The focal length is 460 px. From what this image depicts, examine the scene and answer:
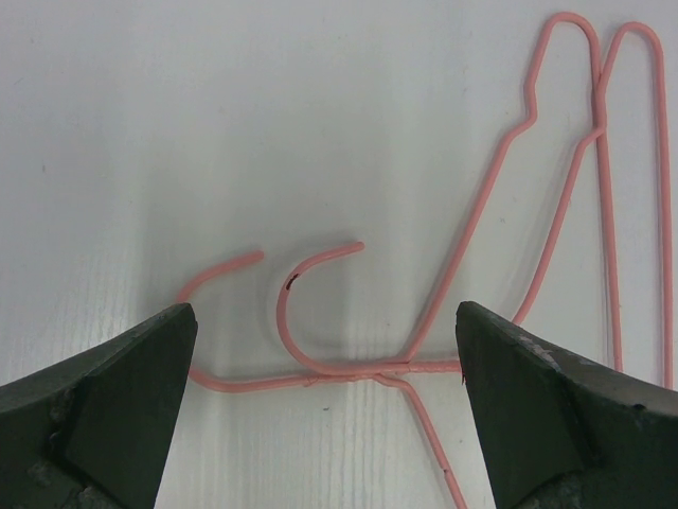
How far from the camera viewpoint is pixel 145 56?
0.20 m

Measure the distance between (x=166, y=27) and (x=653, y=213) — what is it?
275 mm

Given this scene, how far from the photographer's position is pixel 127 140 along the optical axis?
0.19 metres

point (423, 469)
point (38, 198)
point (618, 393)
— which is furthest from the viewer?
point (423, 469)

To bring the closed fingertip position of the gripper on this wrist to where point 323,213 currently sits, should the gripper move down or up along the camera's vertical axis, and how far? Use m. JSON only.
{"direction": "up", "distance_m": 0.038}

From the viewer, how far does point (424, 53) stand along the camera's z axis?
9.29 inches

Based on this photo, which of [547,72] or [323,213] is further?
[547,72]

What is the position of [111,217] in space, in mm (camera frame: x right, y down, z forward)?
(-95, -15, 189)

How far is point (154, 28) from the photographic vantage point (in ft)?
0.66

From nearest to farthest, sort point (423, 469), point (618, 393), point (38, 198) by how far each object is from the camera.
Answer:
point (618, 393)
point (38, 198)
point (423, 469)

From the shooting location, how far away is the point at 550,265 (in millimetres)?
241

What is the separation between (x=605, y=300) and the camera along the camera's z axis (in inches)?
9.76

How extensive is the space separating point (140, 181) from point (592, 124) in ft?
0.79

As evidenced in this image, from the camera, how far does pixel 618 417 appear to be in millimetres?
68

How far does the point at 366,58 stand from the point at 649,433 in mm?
207

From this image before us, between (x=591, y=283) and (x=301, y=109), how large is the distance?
17.8 cm

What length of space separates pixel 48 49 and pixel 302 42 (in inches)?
4.36

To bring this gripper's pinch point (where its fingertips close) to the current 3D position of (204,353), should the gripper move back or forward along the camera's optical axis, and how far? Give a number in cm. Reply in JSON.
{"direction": "forward", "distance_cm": 4.4}

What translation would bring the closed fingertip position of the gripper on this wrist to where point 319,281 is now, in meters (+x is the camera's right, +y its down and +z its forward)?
(-0.004, -0.007, 0.060)

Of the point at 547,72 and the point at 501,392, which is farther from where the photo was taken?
the point at 547,72

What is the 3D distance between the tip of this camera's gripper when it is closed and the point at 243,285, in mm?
63

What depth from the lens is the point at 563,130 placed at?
0.830ft

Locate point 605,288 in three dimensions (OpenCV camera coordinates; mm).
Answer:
(144, 19, 249)

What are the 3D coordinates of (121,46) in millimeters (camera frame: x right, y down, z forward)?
(-96, -91, 198)

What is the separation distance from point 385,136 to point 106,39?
0.13 metres

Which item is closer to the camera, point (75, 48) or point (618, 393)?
point (618, 393)

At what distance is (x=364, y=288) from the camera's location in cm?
21.4
